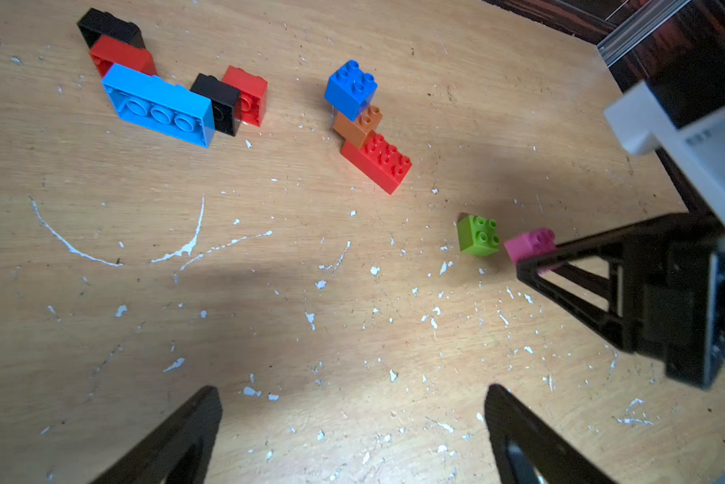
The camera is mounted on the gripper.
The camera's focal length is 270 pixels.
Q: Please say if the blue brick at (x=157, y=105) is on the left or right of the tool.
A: left
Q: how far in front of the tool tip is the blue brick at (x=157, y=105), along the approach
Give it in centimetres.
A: 15.6 centimetres
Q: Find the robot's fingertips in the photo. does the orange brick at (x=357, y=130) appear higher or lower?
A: higher
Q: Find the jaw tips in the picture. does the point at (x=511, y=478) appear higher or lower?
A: lower
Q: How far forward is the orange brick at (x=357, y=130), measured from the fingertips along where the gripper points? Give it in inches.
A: 7.6 inches
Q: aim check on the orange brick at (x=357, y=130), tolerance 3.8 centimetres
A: no
